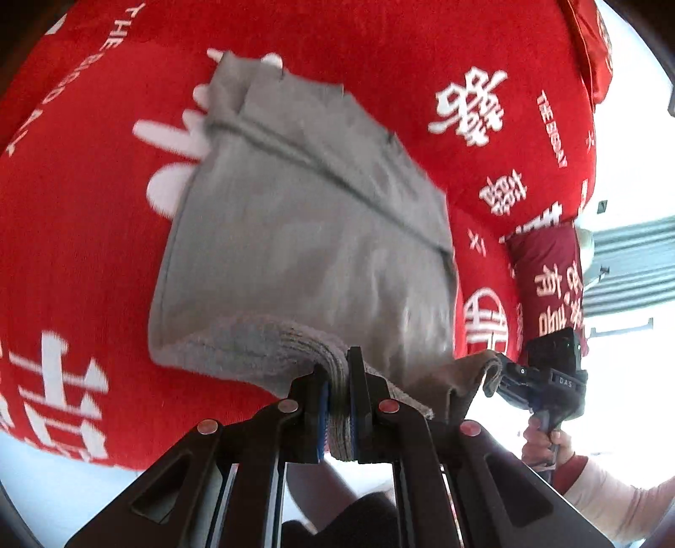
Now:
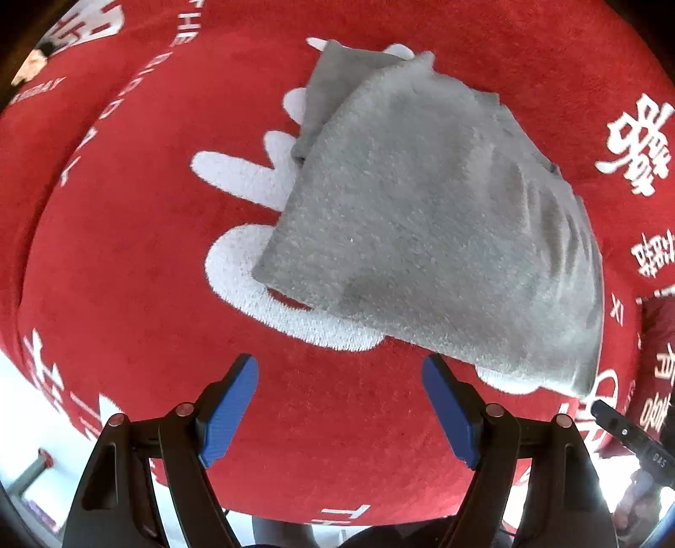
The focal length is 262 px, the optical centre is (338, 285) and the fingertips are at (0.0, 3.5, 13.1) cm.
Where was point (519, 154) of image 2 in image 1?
[355, 128]
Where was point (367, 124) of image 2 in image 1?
[250, 114]
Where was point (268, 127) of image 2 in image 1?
[184, 108]
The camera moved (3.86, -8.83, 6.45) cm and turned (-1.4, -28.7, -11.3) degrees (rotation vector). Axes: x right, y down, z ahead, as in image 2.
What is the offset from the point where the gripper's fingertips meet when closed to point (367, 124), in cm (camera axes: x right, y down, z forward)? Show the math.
Same point in image 1: (250, 114)
Lens distortion: too large to triangulate
Depth by eye ≈ 15.3 cm
Right of the camera ≈ 2.0 cm
Down from the camera ≈ -10.9 cm
From the fingertips = (right, down, depth) - fingertips = (2.0, -10.9, 15.3) - (0.0, 3.5, 13.1) = (2.0, -14.4, 2.2) cm
Between the fingers? no
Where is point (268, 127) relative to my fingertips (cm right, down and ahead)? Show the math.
Same point in image 1: (184, 108)
Lens distortion: too large to triangulate
Depth by eye ≈ 16.4 cm
Right of the camera ≈ -5.1 cm
Down from the camera ≈ -11.8 cm
From the fingertips = (right, down, depth) - fingertips = (-5.1, -11.8, 16.4) - (0.0, 3.5, 13.1) = (-5.1, -15.3, 3.3) cm
Between the fingers? no
